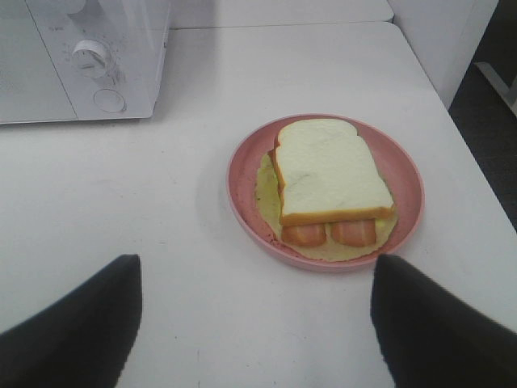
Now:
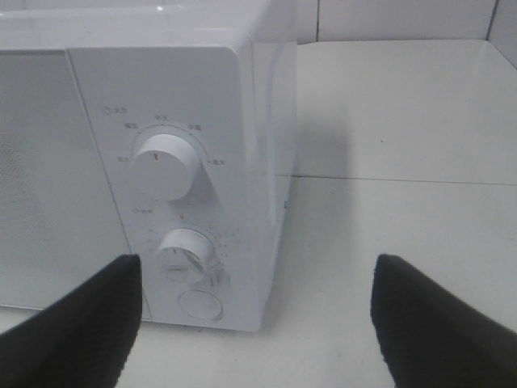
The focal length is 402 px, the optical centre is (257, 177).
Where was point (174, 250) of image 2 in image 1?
[83, 51]
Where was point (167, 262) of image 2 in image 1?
[80, 62]
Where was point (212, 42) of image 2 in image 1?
out of view
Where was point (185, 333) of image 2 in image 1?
[103, 128]
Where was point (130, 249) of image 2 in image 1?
[52, 61]
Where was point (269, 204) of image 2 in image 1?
[146, 31]
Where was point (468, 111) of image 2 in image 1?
out of view
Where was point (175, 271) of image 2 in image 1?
[87, 69]
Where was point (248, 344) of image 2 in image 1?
[147, 128]
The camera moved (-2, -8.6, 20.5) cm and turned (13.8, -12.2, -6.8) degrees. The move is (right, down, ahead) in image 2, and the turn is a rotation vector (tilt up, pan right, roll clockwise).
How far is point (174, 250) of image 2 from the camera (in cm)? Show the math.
In image 1: (83, 51)
Lens distortion: small
Corrected for the turn = (83, 51) rotated by (-13.8, 12.2, 6.8) degrees = (192, 144)
Parallax in y = 144 - 250 = -106 px
Pixels from centre = 144 - 177 = -33 px
Depth = (focal length × move down - pixels from centre × move ahead) / parallax = (402 × (-8.6) - (-33) × 20.5) / (-106) = (-3457.2 - (-676.5)) / (-106) = -2780.7 / (-106) = 26.2 cm
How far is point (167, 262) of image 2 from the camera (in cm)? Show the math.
In image 1: (80, 62)
Lens distortion: small
Corrected for the turn = (80, 62) rotated by (-13.8, 12.2, 6.8) degrees = (187, 153)
Parallax in y = 153 - 262 = -109 px
Pixels from centre = 153 - 177 = -24 px
Depth = (focal length × move down - pixels from centre × move ahead) / parallax = (402 × (-8.6) - (-24) × 20.5) / (-109) = (-3457.2 - (-492)) / (-109) = -2965.2 / (-109) = 27.2 cm
